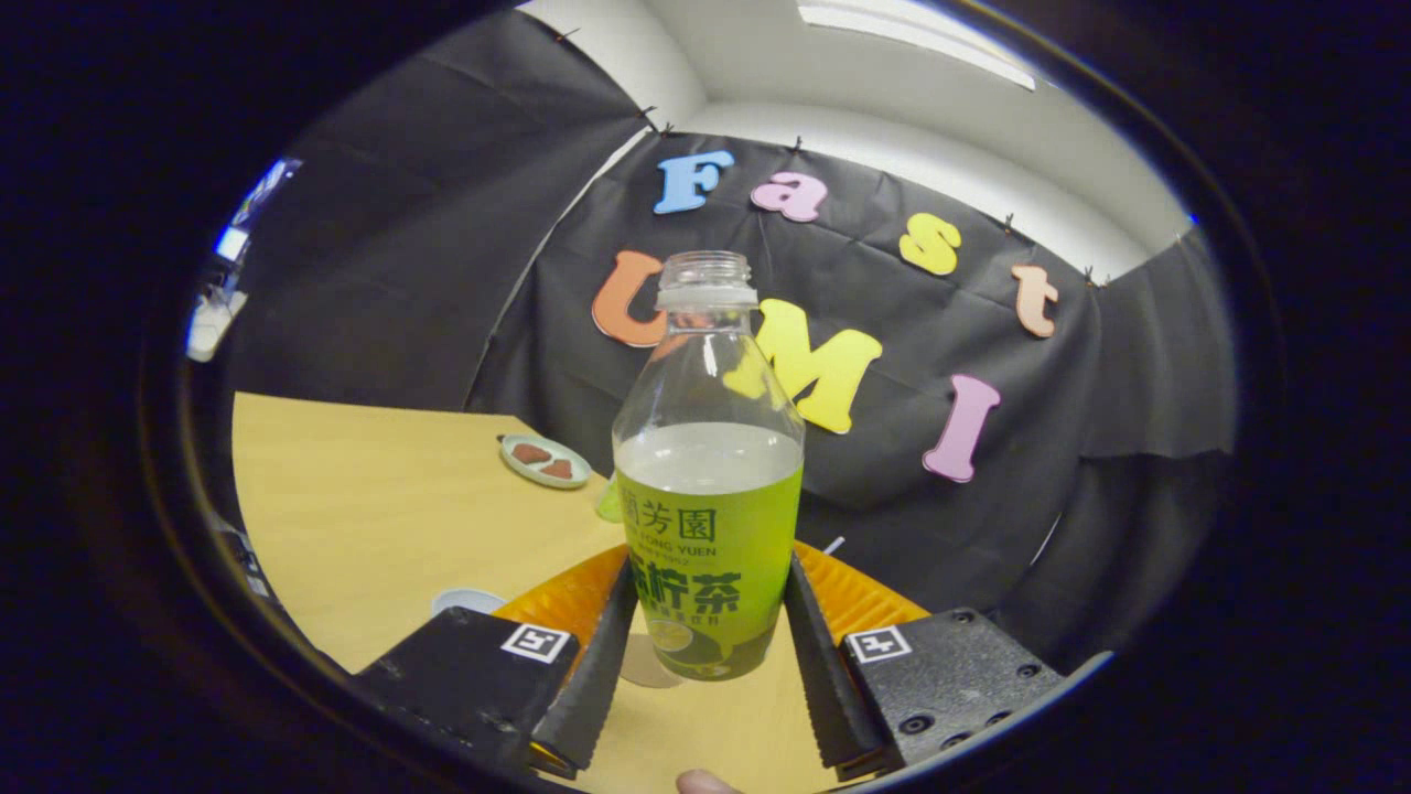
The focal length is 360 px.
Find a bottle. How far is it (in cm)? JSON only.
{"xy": [708, 428], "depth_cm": 9.6}
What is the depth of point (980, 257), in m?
0.77
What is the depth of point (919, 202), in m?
0.82
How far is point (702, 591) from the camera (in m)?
0.10
